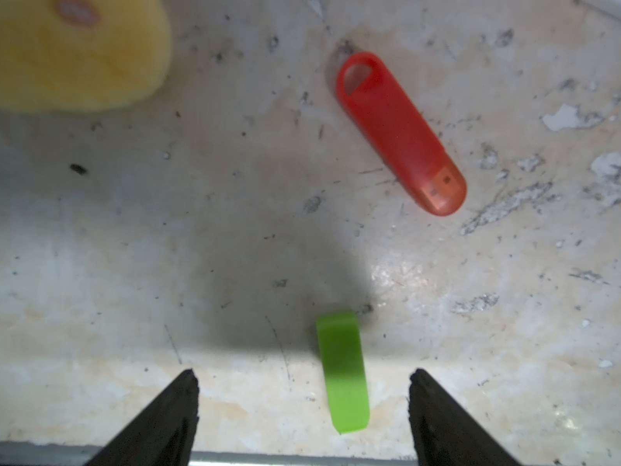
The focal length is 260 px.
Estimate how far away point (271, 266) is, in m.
0.109
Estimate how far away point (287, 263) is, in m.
0.109
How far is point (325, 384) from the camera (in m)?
0.117
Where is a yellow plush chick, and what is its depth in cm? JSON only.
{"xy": [78, 55], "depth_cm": 6.7}
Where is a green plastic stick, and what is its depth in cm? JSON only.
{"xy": [337, 327], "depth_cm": 11.2}
